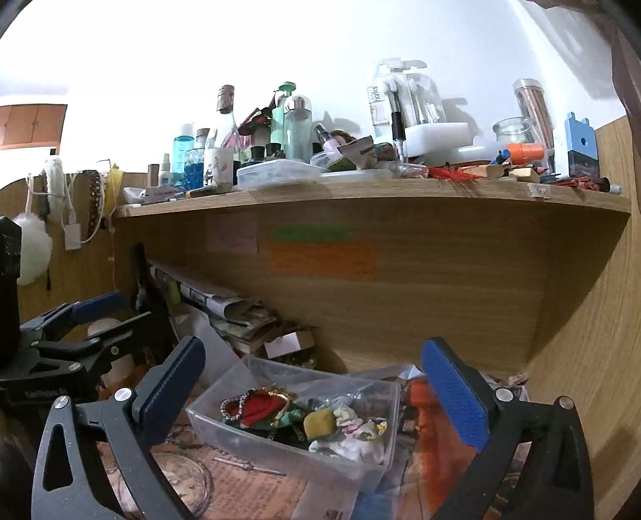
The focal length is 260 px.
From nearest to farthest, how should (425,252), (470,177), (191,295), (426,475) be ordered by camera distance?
(470,177), (426,475), (425,252), (191,295)

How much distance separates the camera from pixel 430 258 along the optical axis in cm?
39.5

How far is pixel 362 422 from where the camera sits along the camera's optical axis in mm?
254

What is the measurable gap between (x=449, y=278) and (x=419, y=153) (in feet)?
0.804

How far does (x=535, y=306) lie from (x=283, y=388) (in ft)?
1.548

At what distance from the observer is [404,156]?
0.673 feet

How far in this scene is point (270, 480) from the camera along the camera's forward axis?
232 mm

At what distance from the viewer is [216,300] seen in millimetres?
421

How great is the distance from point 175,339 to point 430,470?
0.456 meters

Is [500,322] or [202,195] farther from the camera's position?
[500,322]

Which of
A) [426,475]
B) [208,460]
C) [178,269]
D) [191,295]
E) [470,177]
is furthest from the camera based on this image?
[178,269]

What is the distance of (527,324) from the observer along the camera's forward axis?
336mm

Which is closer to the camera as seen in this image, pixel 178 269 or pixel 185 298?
pixel 185 298

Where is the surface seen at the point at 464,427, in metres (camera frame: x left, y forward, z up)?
(-0.048, 0.061, -0.054)

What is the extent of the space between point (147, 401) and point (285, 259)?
0.447 metres

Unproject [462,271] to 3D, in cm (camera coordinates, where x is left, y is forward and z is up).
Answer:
(-23.2, 37.7, -1.8)

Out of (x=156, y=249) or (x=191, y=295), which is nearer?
(x=191, y=295)

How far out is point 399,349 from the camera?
0.441m

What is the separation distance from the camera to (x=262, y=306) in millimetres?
531

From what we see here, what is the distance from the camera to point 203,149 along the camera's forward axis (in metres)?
0.327

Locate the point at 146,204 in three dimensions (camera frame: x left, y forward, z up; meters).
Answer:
(0.274, 0.335, 0.091)

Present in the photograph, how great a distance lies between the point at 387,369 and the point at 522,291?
0.944 feet

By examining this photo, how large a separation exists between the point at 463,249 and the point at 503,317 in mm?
143
